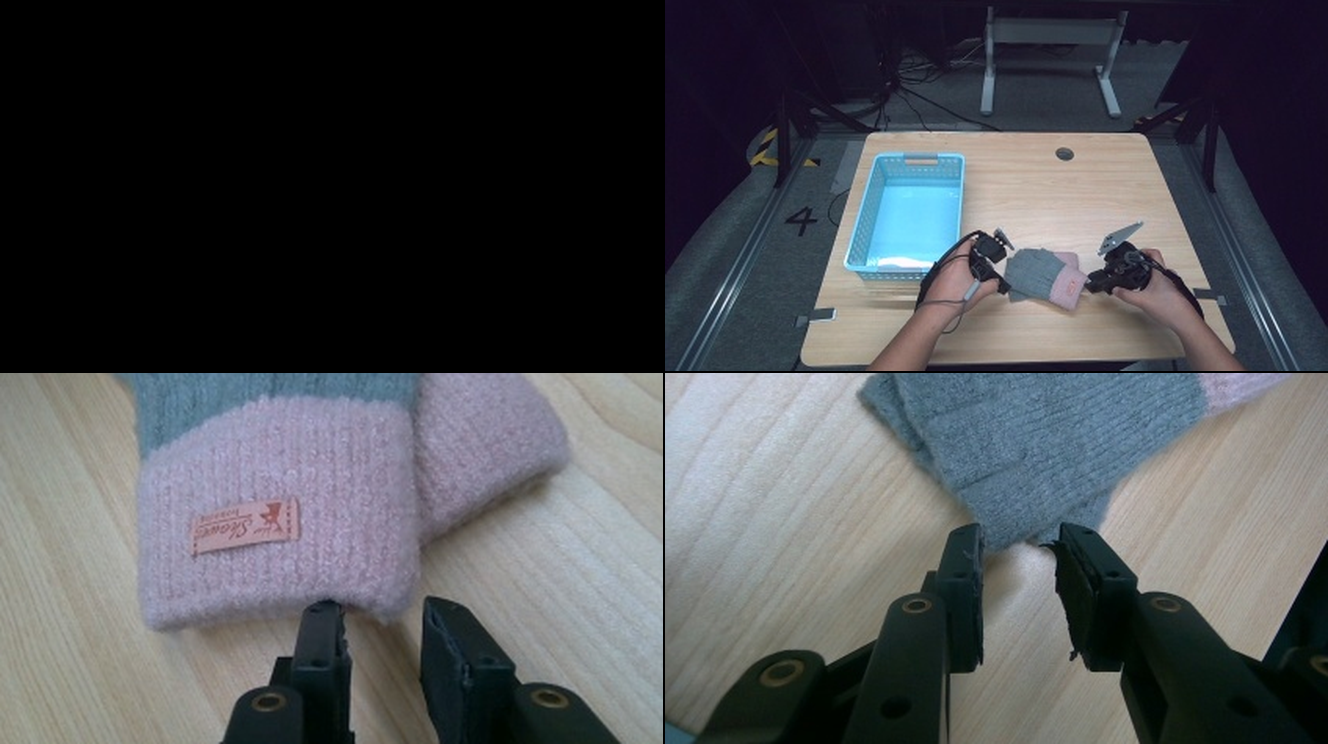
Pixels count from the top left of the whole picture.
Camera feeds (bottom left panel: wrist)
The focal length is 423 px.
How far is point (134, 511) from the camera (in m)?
0.146
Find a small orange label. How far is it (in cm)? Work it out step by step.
Position in the image: (246, 526)
Endpoints: (241, 505), (247, 546)
Size in pixels = √((247 - 241)² + (546 - 505)²) = 41 px
Physical size ≈ 1.1 cm
Distance from the camera = focal length × physical size / size in pixels = 423 × 1.1 / 41 = 11.3 cm
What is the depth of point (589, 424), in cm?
12.4
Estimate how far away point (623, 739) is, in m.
0.109
